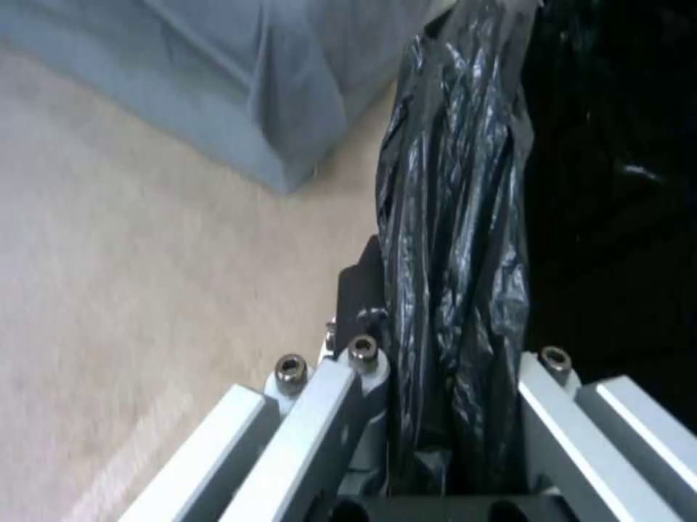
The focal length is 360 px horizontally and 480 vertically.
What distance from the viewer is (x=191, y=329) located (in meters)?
0.556

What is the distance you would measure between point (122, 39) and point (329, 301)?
58.3 cm

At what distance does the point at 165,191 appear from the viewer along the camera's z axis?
0.729 meters

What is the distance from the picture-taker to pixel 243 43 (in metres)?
0.522

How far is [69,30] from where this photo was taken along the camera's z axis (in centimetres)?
83.6

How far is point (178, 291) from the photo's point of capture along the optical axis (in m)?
0.595

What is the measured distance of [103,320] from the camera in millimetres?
569

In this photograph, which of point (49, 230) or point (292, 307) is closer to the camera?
point (292, 307)

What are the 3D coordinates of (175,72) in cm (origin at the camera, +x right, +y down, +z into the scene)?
(-33.3, -27.9, 68.0)

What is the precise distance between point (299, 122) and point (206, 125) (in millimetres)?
260

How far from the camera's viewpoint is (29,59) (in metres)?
1.058

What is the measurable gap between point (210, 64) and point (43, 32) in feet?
2.221

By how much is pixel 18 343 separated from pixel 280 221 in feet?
1.418

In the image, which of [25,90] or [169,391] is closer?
[169,391]

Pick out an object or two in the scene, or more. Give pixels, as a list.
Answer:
- crinkled black liner [454, 240]

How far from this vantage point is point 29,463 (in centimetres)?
45.7

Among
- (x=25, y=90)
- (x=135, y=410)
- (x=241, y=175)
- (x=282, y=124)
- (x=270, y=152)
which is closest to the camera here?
(x=135, y=410)

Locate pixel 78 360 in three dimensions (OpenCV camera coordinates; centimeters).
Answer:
(-40.6, 10.6, 53.1)
